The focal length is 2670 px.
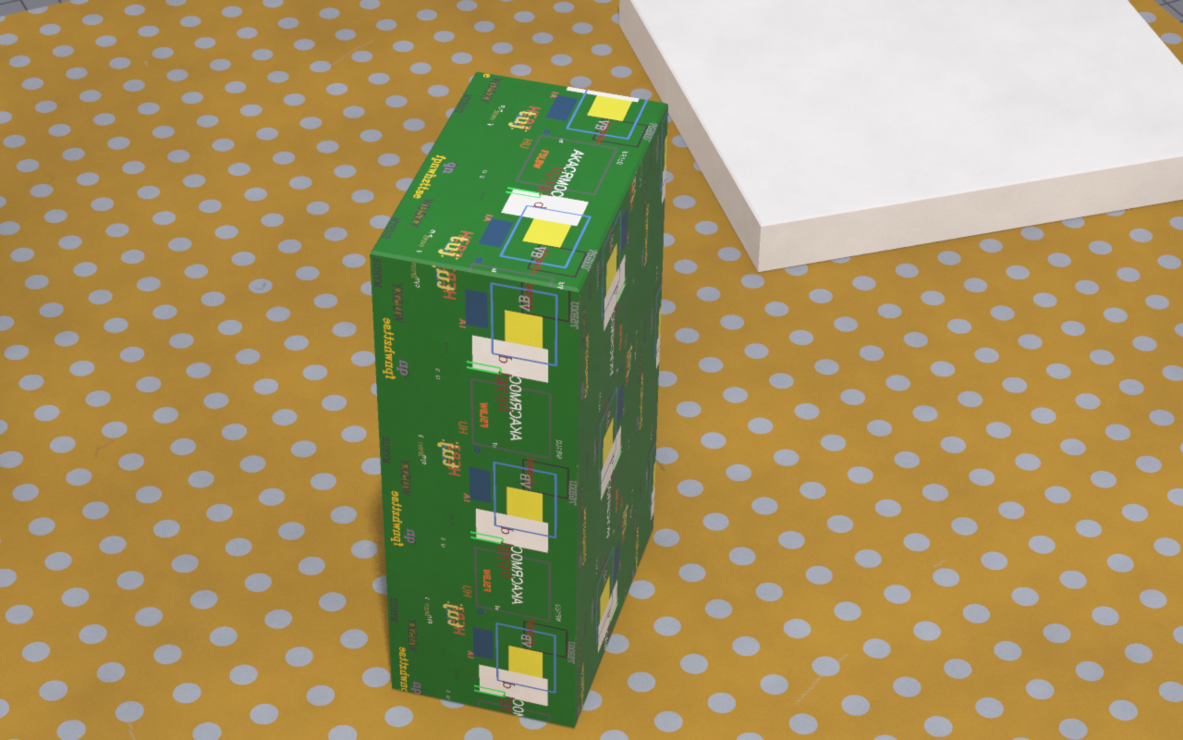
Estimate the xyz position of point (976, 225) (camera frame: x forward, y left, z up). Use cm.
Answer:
(102.0, -14.7, 5.5)

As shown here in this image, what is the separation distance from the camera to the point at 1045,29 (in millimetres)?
1096

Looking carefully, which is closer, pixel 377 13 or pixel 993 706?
pixel 993 706

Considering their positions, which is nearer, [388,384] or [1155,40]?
[388,384]

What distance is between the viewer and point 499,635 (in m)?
0.81

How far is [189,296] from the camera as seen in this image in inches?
38.92

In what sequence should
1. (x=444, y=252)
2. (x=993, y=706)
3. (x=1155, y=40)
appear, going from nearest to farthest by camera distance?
(x=444, y=252)
(x=993, y=706)
(x=1155, y=40)

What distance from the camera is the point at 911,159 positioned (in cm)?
102.3

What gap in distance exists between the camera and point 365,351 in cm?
96.5

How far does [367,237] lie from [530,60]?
5.45 inches

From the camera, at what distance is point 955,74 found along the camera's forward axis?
106.9 cm

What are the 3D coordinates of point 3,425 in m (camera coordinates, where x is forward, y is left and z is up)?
(0.931, 0.205, -0.019)

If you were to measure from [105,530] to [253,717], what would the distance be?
102 millimetres

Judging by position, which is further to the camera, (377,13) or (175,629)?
(377,13)

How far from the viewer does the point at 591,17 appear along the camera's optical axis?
114.2 cm

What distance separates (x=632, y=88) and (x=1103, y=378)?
0.817 ft

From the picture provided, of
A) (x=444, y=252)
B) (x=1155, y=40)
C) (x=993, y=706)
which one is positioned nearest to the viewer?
(x=444, y=252)

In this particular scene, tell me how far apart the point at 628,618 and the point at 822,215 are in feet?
0.68

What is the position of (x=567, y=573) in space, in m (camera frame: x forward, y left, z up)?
(0.782, 0.007, -0.059)

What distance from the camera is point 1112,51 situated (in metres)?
1.08

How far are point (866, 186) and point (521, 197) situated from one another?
0.29 meters

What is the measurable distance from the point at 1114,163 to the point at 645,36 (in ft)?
0.66

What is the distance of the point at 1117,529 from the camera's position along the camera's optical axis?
89.6cm
